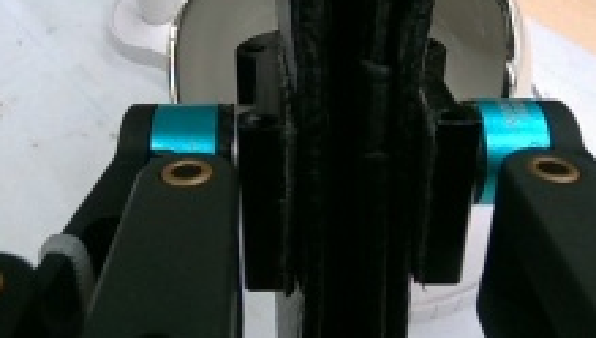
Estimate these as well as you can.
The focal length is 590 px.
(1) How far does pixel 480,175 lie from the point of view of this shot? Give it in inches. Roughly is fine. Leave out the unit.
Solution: 4
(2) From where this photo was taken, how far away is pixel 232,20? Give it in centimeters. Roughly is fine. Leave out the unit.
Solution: 24
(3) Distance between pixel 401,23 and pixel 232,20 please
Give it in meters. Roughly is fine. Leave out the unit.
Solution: 0.16
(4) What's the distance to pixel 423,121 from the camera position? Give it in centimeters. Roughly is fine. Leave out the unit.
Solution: 9
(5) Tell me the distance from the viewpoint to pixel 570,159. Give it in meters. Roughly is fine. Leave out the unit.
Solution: 0.08
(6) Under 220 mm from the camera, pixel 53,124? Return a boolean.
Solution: False
